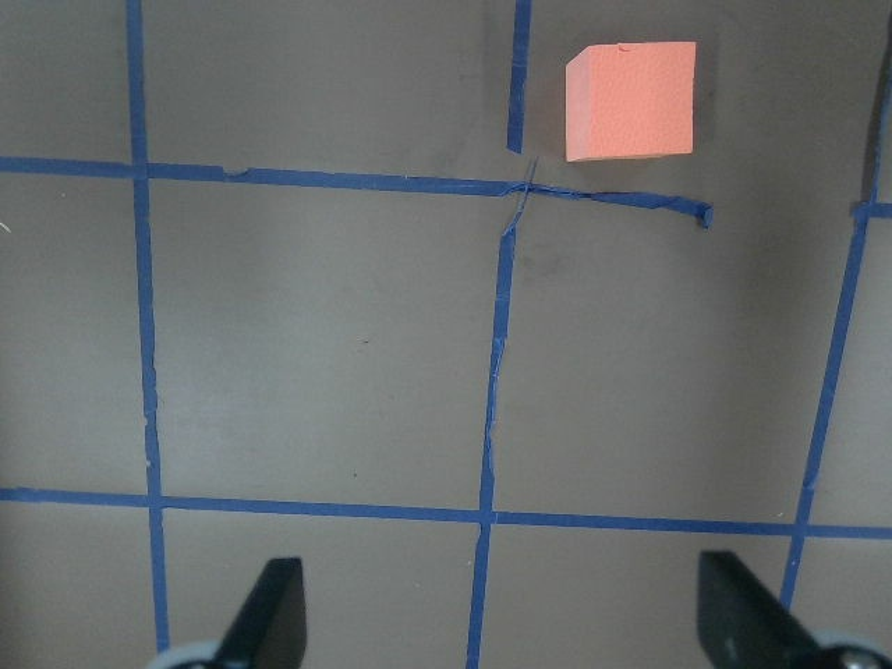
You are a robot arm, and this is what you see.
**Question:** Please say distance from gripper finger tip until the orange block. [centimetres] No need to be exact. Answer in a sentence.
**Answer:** Right now, the orange block is 29 cm from the gripper tips.

